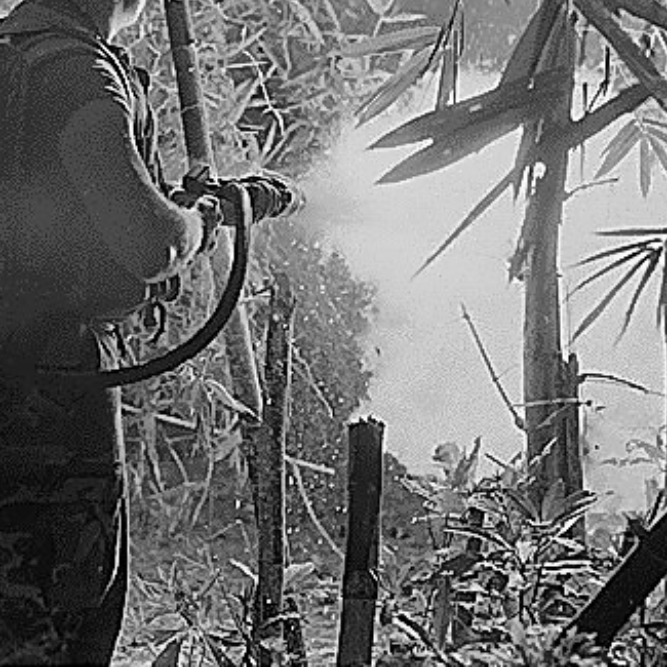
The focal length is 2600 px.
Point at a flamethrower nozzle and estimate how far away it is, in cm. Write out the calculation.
Location: (255, 187)
Edges: (183, 181), (302, 202)
Size in the image = √((302 - 183)² + (202 - 181)²) = 121 px
Actual size ≈ 22.7 cm
Depth = focal length × actual size / size in the image = 2600 × 22.7 / 121 = 487.8 cm
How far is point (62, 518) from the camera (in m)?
4.794
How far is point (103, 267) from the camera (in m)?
4.704
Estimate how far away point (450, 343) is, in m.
6.180
